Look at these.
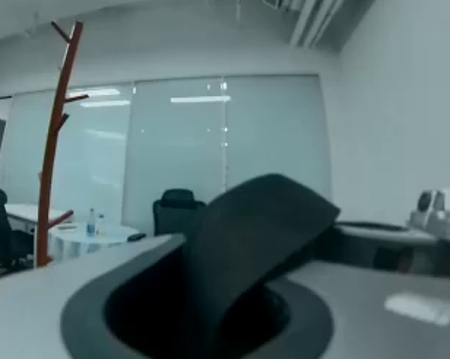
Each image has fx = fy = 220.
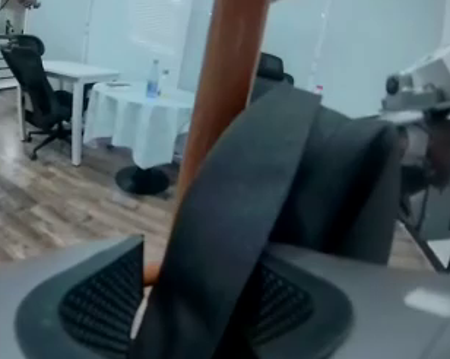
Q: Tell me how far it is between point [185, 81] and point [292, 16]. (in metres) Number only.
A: 1.07
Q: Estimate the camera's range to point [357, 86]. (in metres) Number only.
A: 1.70
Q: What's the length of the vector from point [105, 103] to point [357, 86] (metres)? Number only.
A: 1.96
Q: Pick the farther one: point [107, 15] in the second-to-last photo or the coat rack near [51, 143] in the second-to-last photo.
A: point [107, 15] in the second-to-last photo
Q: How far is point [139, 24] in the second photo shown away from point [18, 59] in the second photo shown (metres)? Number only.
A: 1.11
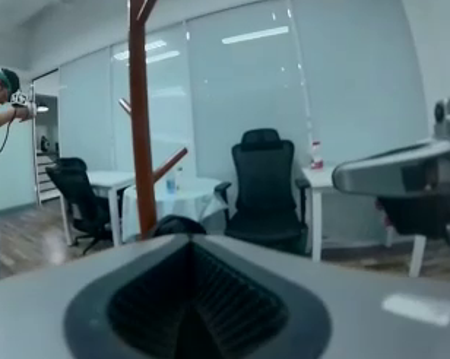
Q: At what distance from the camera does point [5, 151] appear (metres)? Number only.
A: 2.58
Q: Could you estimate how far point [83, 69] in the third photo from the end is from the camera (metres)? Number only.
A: 2.39
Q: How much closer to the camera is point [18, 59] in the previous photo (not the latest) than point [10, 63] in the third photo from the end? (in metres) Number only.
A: 1.44
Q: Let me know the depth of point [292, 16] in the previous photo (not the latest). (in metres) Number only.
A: 1.48
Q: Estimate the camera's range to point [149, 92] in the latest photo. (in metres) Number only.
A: 2.25
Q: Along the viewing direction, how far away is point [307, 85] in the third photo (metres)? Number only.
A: 1.91
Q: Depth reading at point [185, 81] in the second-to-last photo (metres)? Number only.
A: 1.80
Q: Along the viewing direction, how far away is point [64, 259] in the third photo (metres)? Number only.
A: 1.89
